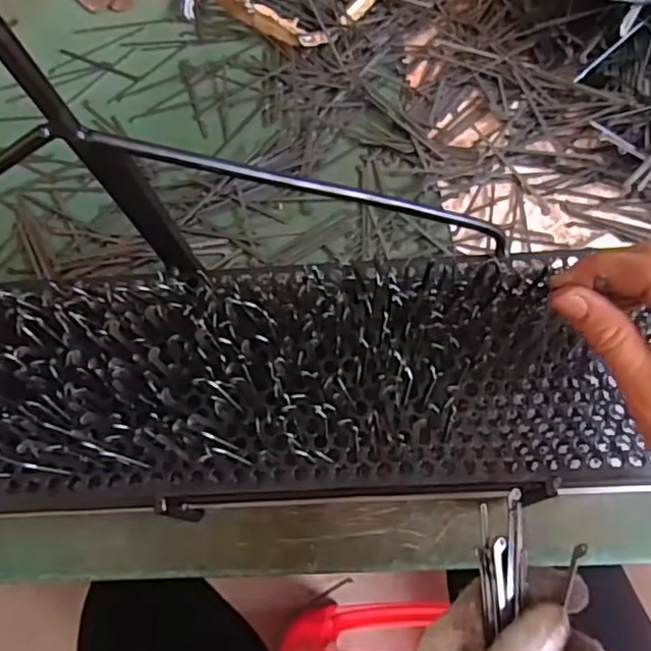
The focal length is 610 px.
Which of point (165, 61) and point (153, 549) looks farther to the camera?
point (165, 61)

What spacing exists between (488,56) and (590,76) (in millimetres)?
99

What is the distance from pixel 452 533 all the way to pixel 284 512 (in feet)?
0.373

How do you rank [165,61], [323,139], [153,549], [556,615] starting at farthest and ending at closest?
[165,61] > [323,139] > [153,549] > [556,615]

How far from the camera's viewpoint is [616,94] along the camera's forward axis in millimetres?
521

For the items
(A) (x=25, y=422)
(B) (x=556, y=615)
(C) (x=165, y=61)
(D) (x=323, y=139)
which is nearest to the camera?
(B) (x=556, y=615)

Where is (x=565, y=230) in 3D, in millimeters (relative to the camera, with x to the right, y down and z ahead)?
(202, -80, 496)

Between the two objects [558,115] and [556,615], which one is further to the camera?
[558,115]

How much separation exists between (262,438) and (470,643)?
0.488 feet

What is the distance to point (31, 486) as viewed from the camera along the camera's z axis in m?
0.369

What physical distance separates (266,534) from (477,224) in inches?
9.75

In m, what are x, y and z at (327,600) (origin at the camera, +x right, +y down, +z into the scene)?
(0.005, 0.420, 0.962)

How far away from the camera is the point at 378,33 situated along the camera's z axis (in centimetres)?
61.6

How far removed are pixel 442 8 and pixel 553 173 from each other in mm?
239

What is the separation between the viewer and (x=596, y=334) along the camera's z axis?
0.251 meters

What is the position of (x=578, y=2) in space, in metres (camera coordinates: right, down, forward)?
(0.254, -0.324, 0.579)

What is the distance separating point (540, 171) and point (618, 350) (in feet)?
1.045

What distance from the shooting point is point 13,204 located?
57.2 cm

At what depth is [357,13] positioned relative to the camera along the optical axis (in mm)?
618

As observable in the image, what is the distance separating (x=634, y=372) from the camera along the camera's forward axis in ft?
0.801

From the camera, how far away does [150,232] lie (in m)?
0.353

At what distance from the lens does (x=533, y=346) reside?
35.8 cm

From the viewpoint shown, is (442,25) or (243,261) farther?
(442,25)
